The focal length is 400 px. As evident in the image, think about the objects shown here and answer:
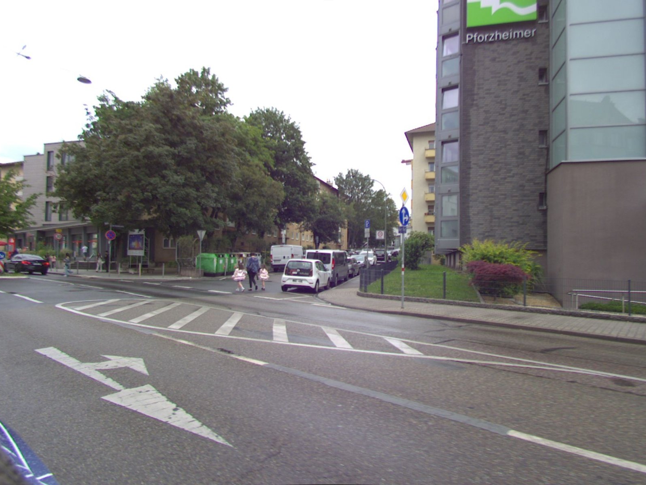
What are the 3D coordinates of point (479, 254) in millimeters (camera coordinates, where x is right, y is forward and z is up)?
(5583, 14217, -408)

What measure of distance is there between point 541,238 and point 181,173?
22298 mm

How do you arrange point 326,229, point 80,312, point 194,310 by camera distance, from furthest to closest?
point 326,229
point 194,310
point 80,312

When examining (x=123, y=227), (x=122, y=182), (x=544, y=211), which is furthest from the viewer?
(x=123, y=227)

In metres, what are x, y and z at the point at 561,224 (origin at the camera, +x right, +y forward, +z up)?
(9.00, 15.07, 0.66)

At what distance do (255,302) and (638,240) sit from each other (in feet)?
45.1

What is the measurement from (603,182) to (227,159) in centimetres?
2534

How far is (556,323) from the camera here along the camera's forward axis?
980 centimetres

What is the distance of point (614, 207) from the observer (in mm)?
14324

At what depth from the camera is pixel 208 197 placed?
91.9 feet

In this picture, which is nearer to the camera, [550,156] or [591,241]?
[591,241]

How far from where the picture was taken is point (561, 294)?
1505cm

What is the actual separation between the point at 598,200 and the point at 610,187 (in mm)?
590

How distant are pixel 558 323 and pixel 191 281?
21.4 m

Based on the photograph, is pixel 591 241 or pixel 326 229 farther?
pixel 326 229

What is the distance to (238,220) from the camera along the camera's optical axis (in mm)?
34465

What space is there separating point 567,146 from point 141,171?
2395 cm

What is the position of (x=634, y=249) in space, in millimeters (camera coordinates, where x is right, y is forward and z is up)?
(11075, 14115, -253)

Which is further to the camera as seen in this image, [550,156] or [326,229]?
[326,229]

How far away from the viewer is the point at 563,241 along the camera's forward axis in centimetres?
1479

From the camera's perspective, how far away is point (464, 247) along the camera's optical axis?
17480mm

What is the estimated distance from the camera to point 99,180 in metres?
30.5

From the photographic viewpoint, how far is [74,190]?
1178 inches
